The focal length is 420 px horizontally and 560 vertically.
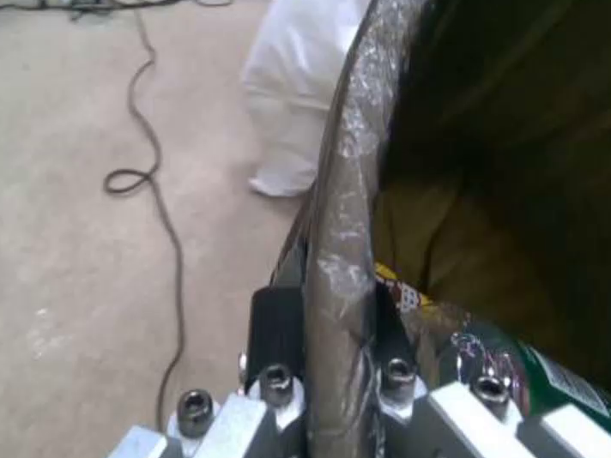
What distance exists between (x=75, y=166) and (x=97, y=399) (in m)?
0.518

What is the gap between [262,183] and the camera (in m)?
0.951

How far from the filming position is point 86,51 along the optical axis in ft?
4.422

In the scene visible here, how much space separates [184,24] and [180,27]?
21mm

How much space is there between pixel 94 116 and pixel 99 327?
23.18 inches

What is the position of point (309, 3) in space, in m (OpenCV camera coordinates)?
(0.005, -0.285, 0.731)

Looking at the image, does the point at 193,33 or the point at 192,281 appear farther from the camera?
the point at 193,33

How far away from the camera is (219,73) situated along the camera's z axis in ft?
4.380

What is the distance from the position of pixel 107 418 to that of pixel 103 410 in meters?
0.016

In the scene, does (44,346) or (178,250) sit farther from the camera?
(178,250)

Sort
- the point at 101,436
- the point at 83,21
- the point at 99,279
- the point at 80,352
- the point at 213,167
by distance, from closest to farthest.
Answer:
the point at 101,436
the point at 80,352
the point at 99,279
the point at 213,167
the point at 83,21

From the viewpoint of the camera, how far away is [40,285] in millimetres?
729

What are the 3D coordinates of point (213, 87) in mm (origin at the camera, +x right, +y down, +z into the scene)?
(-277, -318, 1271)

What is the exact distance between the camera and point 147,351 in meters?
0.666

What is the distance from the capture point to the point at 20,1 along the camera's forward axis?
1.554 meters

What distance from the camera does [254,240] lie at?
33.71 inches

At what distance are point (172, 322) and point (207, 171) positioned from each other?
36.8 centimetres

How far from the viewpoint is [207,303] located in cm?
74.1

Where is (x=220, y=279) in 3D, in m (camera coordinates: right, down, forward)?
(-0.160, 0.070, 0.781)

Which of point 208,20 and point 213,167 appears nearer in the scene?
point 213,167

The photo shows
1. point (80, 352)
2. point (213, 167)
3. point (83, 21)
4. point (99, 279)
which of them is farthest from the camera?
point (83, 21)

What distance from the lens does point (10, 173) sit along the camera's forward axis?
36.16 inches

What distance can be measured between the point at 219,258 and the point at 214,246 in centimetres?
3.0
